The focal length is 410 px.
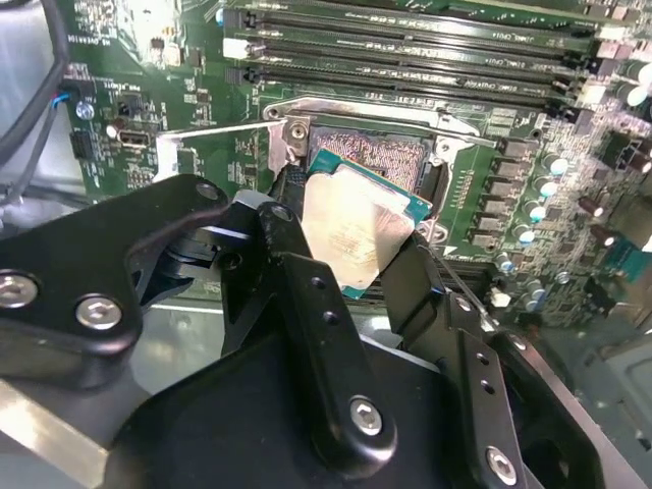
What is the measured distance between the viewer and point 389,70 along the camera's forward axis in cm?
17.6

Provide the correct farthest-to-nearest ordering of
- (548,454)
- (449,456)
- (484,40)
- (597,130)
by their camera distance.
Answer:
1. (597,130)
2. (484,40)
3. (548,454)
4. (449,456)

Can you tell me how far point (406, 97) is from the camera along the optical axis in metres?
0.182

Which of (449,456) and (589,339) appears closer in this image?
(449,456)

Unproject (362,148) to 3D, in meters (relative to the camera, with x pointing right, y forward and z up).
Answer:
(0.018, 0.193, 0.045)

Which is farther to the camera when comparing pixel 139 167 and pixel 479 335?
pixel 139 167

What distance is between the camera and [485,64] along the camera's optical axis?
175 millimetres

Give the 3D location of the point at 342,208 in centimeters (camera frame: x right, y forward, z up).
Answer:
(0.6, 14.0, 1.2)

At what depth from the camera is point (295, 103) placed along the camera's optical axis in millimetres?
184

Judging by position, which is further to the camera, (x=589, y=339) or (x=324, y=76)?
(x=589, y=339)

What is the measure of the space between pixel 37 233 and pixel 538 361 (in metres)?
0.117

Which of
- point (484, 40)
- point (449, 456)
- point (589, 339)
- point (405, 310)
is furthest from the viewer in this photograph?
point (589, 339)

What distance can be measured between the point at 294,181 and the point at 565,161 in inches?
5.54

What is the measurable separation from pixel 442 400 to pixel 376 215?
0.237ft

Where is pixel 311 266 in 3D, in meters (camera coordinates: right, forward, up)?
(-0.003, 0.090, -0.005)

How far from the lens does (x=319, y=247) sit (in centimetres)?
14.8

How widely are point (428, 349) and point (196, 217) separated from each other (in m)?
0.067

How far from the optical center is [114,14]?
166mm

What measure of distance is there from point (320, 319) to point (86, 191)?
18.8 centimetres

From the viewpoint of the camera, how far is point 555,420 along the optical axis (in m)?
0.093

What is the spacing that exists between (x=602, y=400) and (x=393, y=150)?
17.0cm

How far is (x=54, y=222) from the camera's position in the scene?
71mm

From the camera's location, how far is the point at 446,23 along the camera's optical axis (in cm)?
16.5
